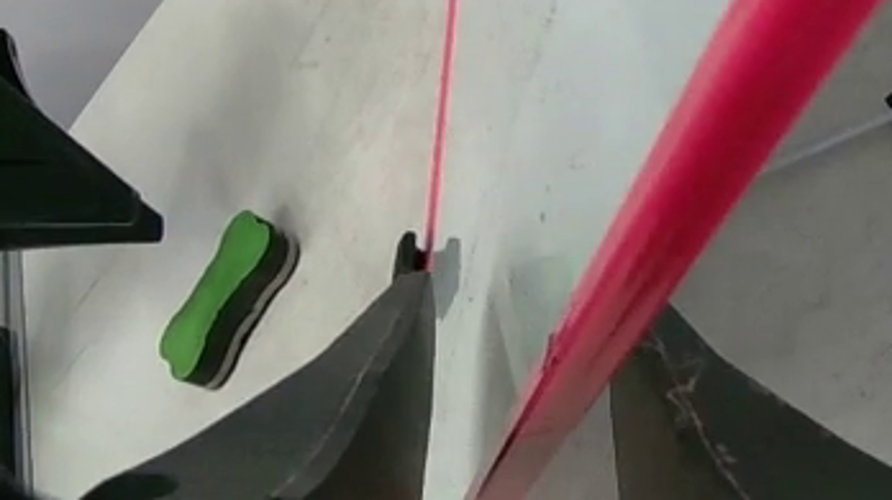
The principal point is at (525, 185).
### The camera defines the axes x right, y down, z forward. What's the position of the green eraser relative to it in mm?
-131, 64, 404

